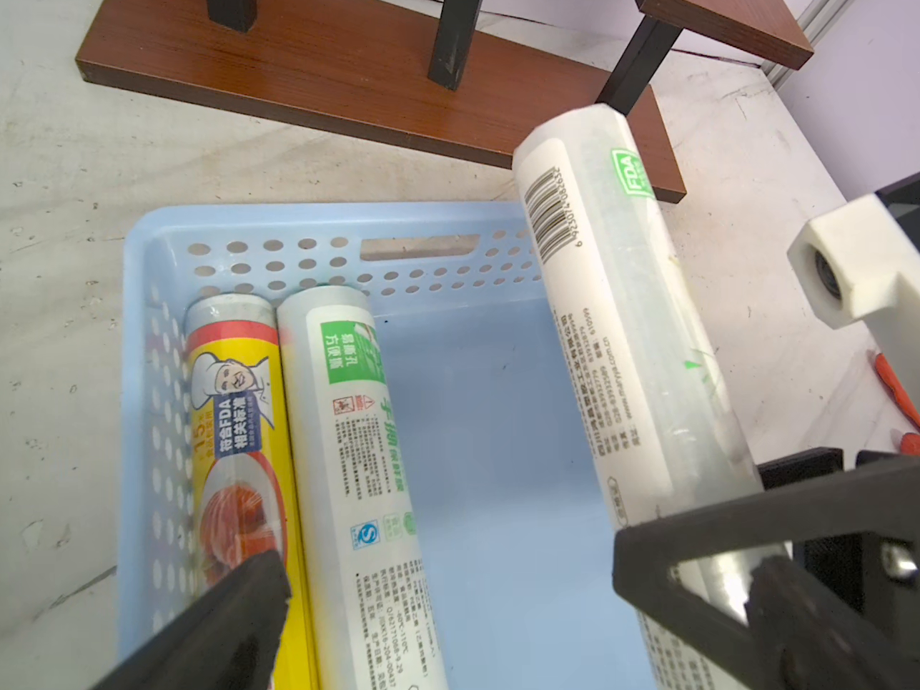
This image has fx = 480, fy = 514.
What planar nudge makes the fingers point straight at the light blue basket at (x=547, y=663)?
Right: 0.011 metres / down: 0.176 metres
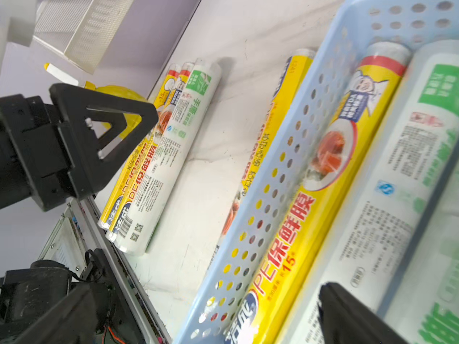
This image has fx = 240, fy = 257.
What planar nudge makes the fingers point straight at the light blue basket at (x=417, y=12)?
Right: 0.165 metres / up: 0.099 metres
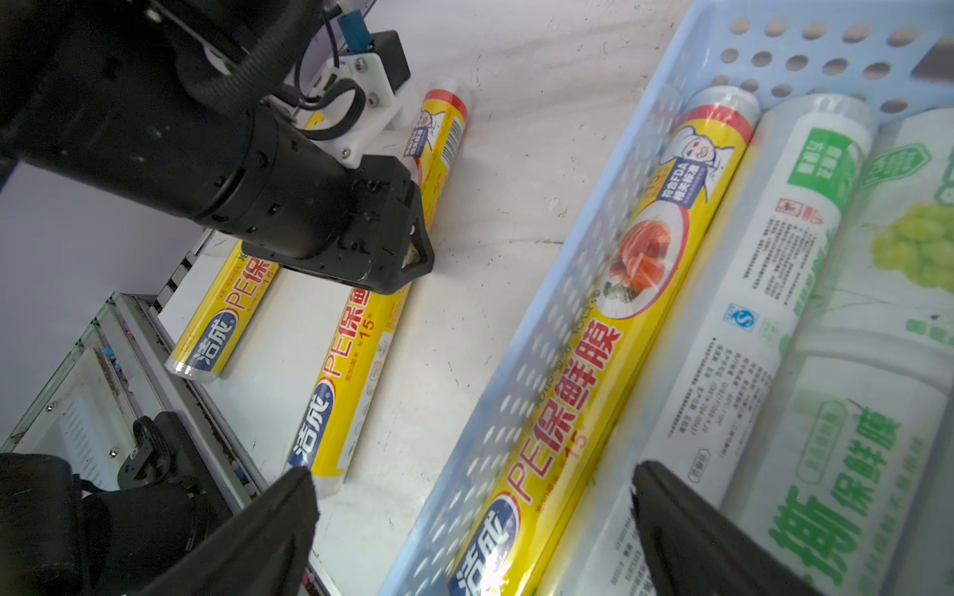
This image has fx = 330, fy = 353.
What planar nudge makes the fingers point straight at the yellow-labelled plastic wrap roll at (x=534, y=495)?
Right: 0.030 metres / down: 0.065 metres
